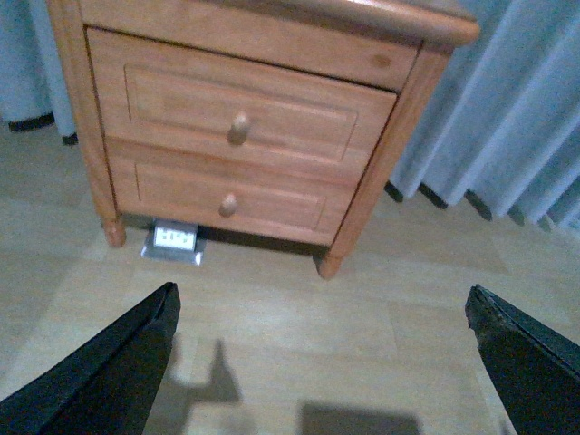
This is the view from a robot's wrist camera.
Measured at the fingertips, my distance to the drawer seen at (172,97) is 0.41 m.
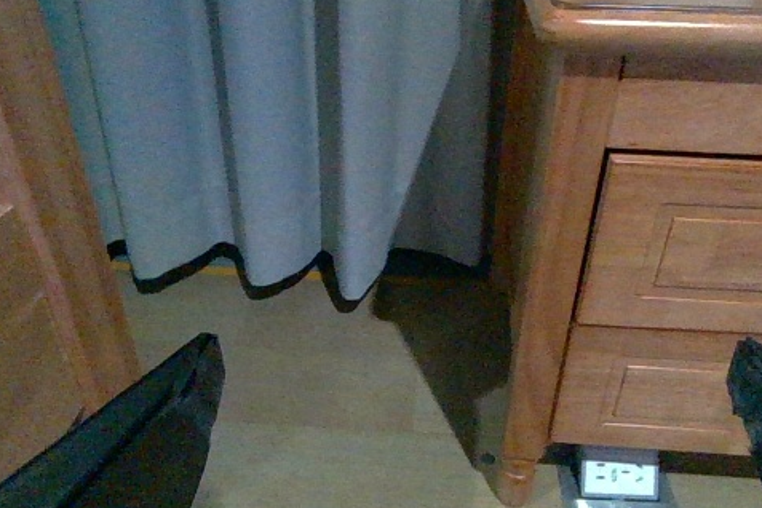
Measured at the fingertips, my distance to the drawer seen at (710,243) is 0.40 m.
